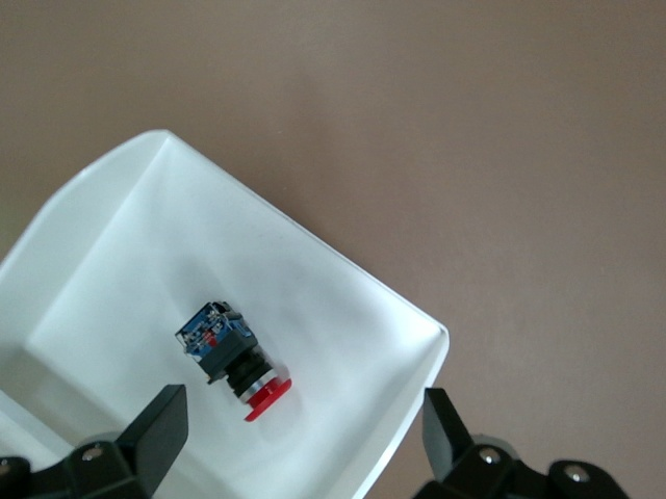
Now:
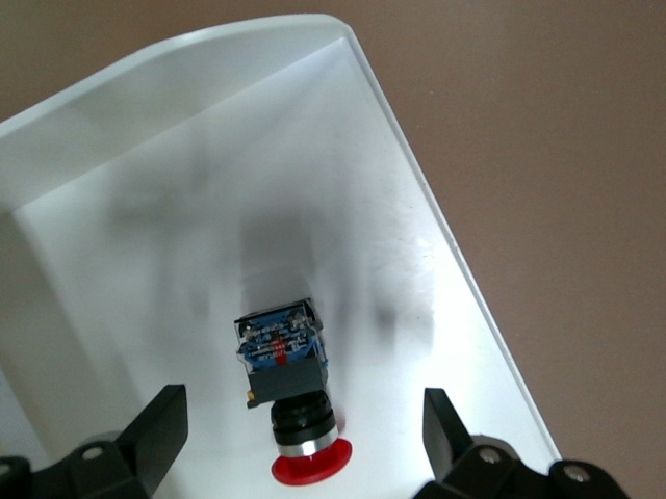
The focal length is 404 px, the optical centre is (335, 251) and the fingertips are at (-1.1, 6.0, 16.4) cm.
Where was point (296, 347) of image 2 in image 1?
[217, 330]
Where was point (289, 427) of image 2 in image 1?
[238, 380]
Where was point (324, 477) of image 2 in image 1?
[272, 400]
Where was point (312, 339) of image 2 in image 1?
[225, 320]
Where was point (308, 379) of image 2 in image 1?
[234, 345]
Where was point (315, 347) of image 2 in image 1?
[230, 325]
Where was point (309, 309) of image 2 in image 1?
[218, 305]
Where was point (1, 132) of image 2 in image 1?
out of view
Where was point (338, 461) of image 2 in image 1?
[279, 387]
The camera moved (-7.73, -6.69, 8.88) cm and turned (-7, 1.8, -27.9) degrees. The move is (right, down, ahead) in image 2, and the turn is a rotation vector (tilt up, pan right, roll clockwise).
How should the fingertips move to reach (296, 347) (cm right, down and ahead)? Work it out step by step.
In image 1: (217, 330)
Lens distortion: small
Corrected for the turn = (217, 330) rotated by (7, -1.8, 27.9) degrees = (193, 215)
Parallax in y = 215 − 347 = -132 px
Pixels from centre = 215 − 251 = -36 px
Depth = (focal length × move down − pixels from centre × move ahead) / parallax = (404 × (-6.69) − (-36) × 8.88) / (-132) = (-2702.76 − (-319.68)) / (-132) = -2383.08 / (-132) = 18.1 cm
Right of the camera = (x − centre x) × depth / focal length = (296 − 335) × 18.1 / 404 = -1.7 cm
Down from the camera = (y − centre y) × depth / focal length = (347 − 251) × 18.1 / 404 = 4.3 cm
Offset = (right, down, depth) − fingertips = (-1.7, 4.3, 18.1) − (-1.1, 6.0, 16.4) = (-0.6, -1.7, 1.7) cm
Would closing now pinch that exact spot? no
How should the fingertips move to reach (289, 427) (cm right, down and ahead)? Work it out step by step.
In image 1: (238, 380)
Lens distortion: small
Corrected for the turn = (238, 380) rotated by (7, -1.8, 27.9) degrees = (190, 268)
Parallax in y = 268 − 427 = -159 px
Pixels from centre = 268 − 251 = 17 px
Depth = (focal length × move down − pixels from centre × move ahead) / parallax = (404 × (-6.69) − 17 × 8.88) / (-159) = (-2702.76 − 150.96) / (-159) = -2853.72 / (-159) = 17.9 cm
Right of the camera = (x − centre x) × depth / focal length = (289 − 335) × 17.9 / 404 = -2.0 cm
Down from the camera = (y − centre y) × depth / focal length = (427 − 251) × 17.9 / 404 = 7.8 cm
Offset = (right, down, depth) − fingertips = (-2.0, 7.8, 17.9) − (-1.1, 6.0, 16.4) = (-0.9, 1.8, 1.5) cm
Would closing now pinch that exact spot? no
